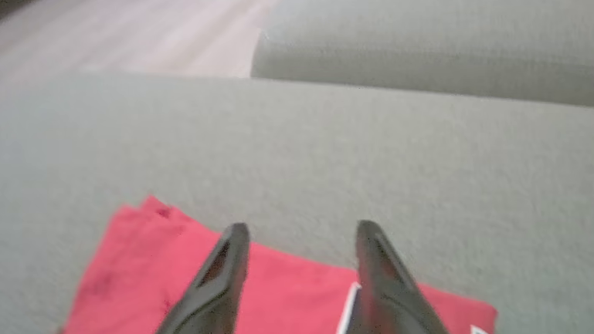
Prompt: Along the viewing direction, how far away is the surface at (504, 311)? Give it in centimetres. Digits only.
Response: 18.6

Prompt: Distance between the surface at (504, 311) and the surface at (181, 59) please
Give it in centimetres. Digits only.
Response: 127.5

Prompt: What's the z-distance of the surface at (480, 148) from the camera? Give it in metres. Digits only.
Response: 0.276

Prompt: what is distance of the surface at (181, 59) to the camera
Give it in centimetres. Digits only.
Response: 128.5

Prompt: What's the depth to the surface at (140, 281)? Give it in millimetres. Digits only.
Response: 192

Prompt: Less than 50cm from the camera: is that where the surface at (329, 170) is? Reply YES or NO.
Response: YES

